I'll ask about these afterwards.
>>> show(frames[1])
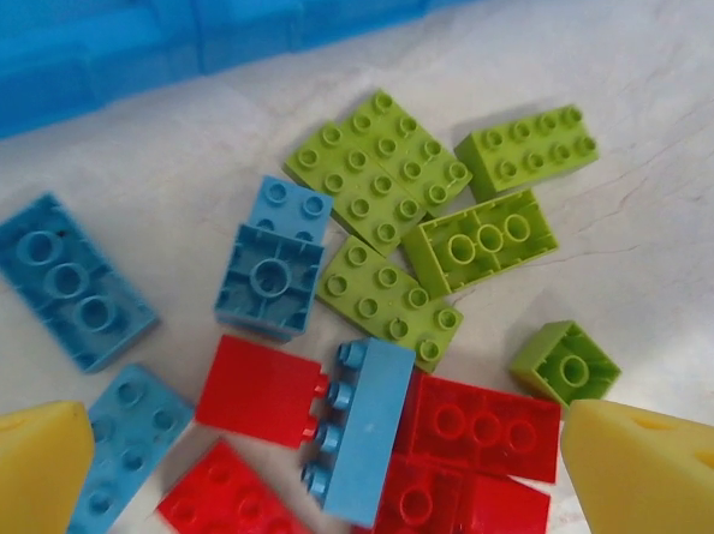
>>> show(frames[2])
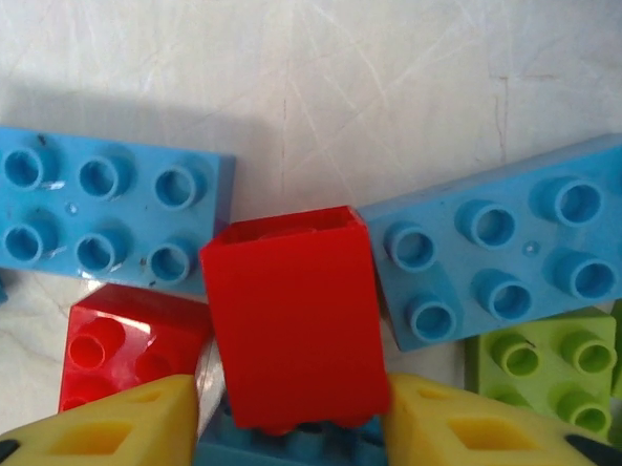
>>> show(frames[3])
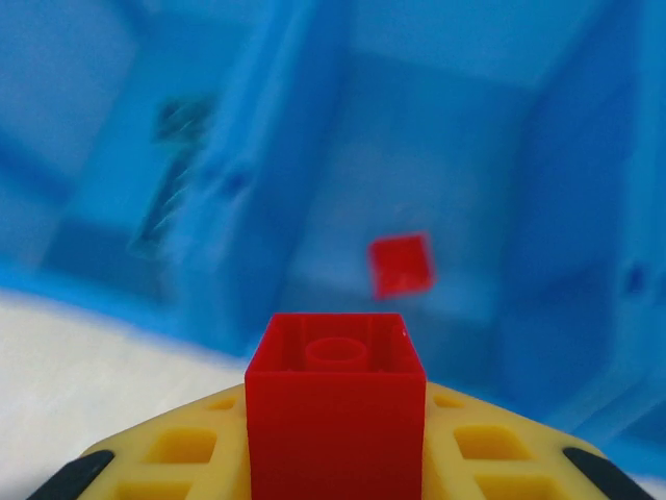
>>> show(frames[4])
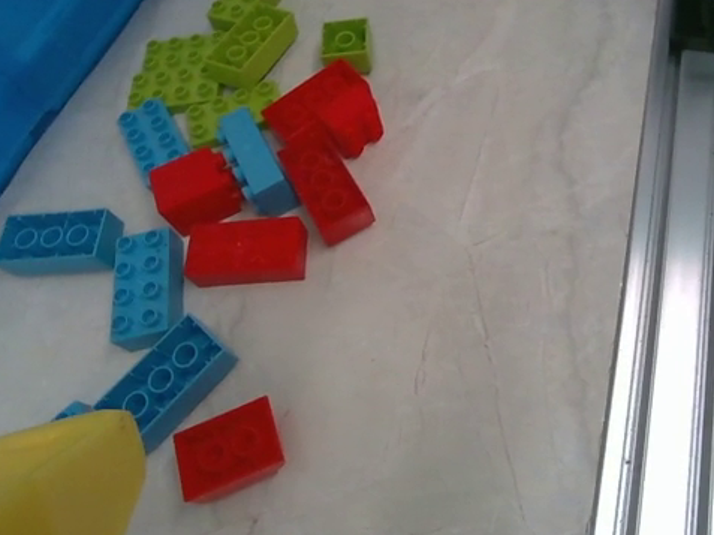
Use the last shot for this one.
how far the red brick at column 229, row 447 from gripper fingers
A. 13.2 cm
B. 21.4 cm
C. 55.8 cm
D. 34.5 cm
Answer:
B
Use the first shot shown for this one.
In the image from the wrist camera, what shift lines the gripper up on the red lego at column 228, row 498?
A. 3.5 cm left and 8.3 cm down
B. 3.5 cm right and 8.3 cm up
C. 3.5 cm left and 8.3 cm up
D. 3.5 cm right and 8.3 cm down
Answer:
A
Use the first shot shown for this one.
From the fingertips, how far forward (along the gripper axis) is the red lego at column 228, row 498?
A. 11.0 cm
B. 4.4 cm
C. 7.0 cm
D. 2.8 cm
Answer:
B
